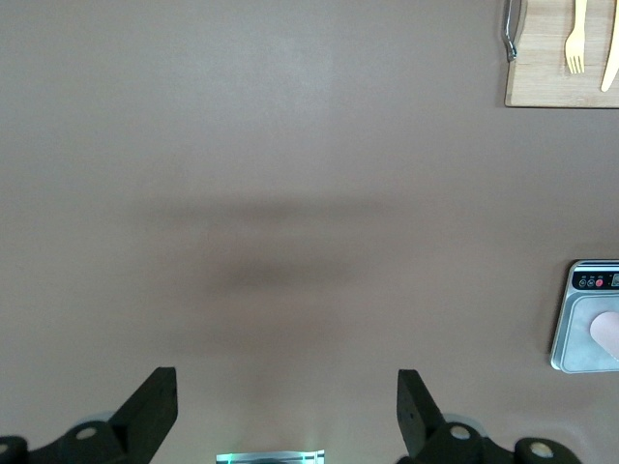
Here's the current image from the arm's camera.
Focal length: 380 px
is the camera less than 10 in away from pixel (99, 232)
no
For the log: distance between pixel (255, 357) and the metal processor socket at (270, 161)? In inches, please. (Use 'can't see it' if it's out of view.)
can't see it
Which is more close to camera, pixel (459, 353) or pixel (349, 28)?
pixel (349, 28)
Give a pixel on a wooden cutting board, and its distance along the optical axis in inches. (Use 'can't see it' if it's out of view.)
(543, 86), 20.7 in
